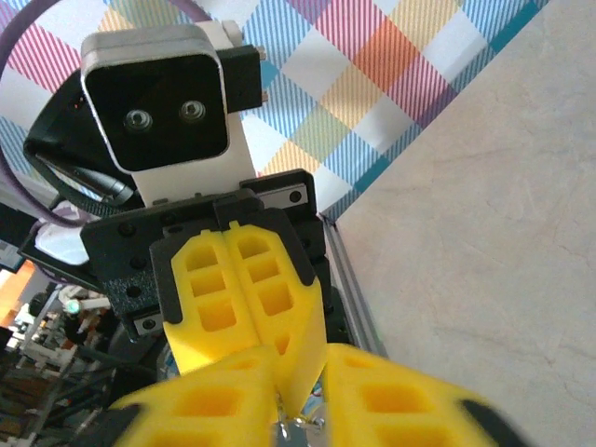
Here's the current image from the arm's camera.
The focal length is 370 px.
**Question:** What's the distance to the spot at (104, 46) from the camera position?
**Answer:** About 11.2cm.

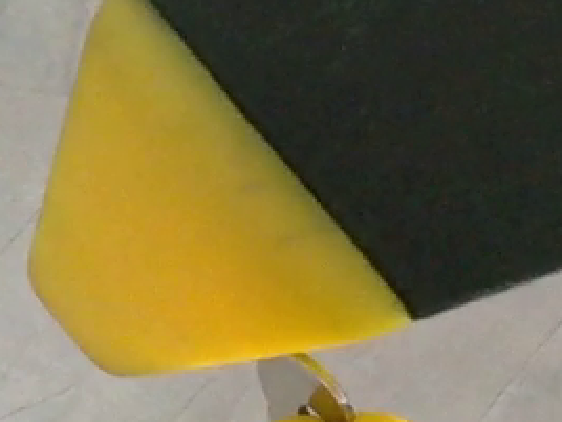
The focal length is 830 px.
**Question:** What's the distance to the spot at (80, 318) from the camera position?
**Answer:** About 8.5cm.

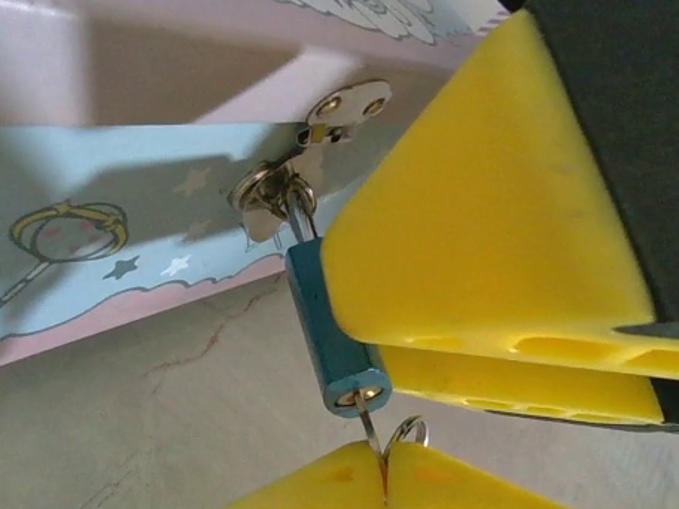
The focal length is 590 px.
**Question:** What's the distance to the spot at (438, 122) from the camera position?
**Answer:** About 6.3cm.

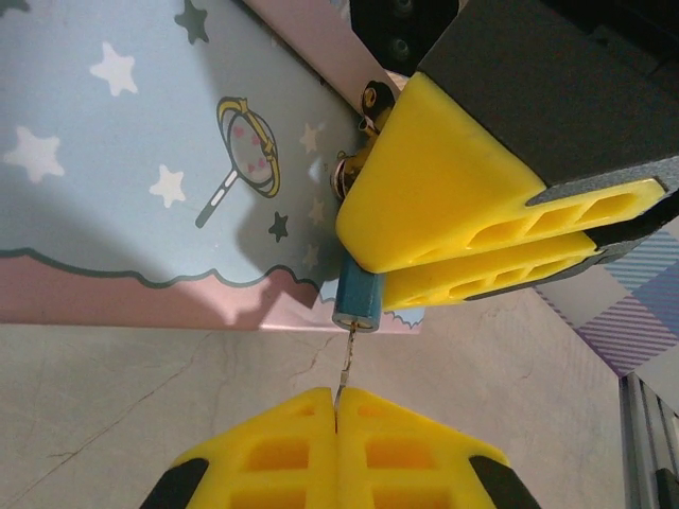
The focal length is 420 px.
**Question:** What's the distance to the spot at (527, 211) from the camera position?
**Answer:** About 7.7cm.

